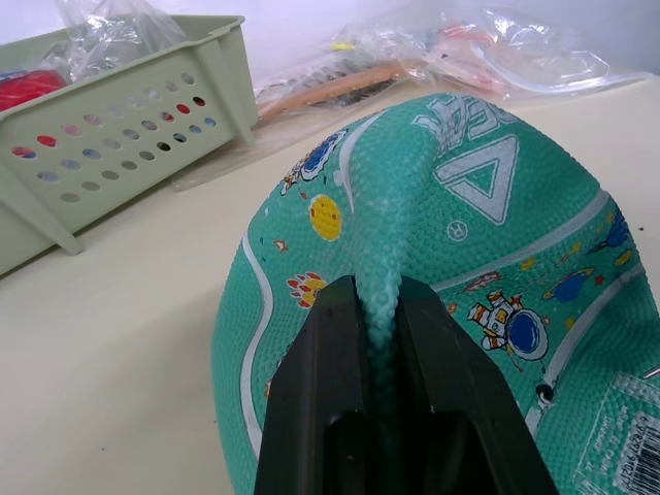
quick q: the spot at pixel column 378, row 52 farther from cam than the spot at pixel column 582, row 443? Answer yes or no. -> yes
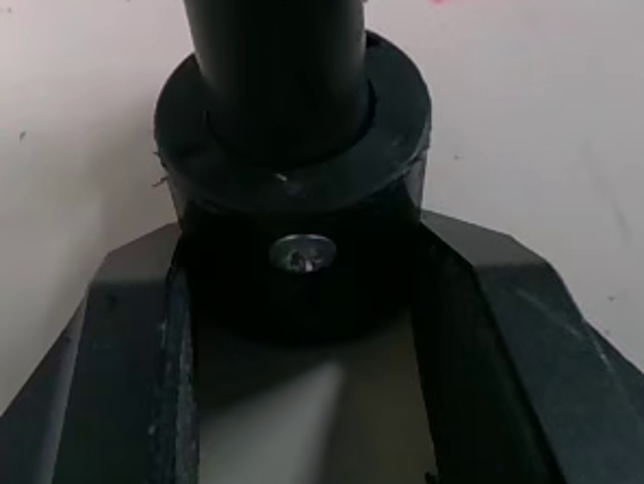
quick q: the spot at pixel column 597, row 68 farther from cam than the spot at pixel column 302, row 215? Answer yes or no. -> yes
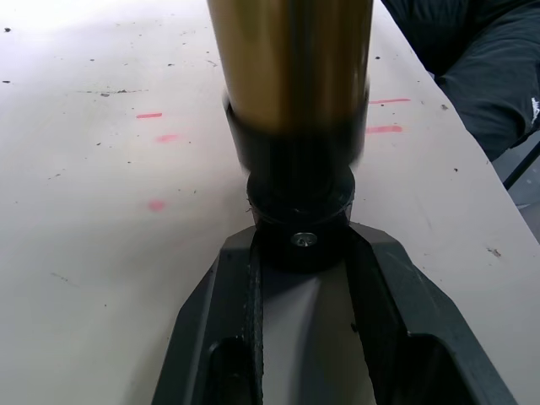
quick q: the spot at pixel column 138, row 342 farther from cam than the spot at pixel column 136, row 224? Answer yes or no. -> no
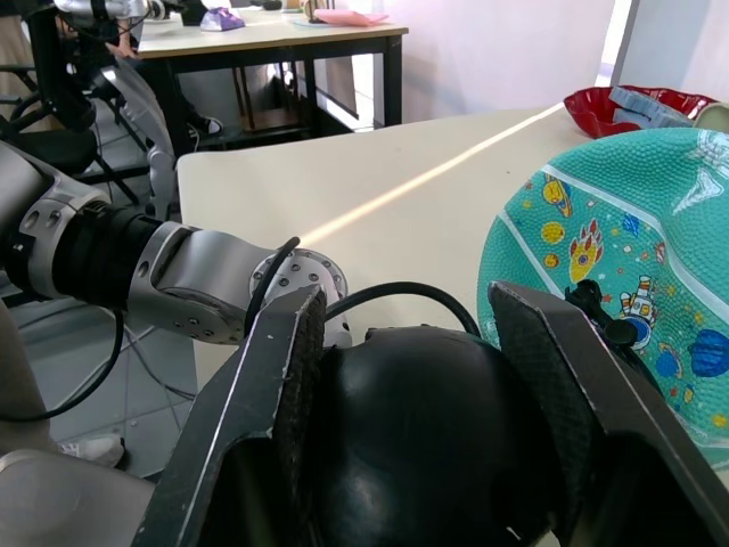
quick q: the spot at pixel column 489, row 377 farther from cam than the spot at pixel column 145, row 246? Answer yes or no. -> no
